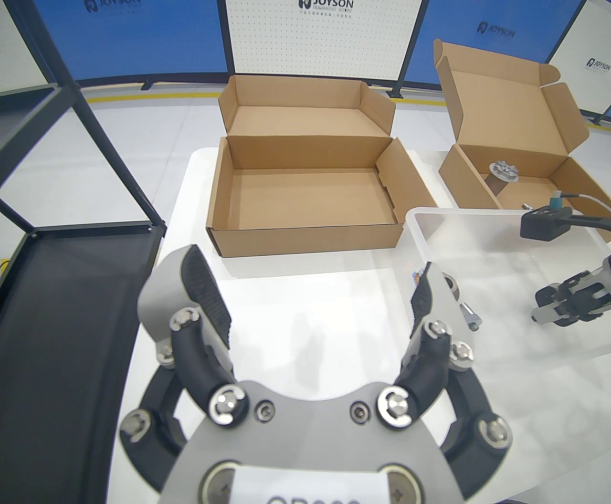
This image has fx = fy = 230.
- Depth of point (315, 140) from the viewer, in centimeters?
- 41.0 cm
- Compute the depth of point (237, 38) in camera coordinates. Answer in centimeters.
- 144.5 cm
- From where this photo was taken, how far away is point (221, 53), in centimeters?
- 151.6 cm
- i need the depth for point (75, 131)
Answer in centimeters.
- 128.0 cm
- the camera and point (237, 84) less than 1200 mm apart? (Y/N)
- Y
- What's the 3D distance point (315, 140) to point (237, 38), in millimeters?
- 1669 mm
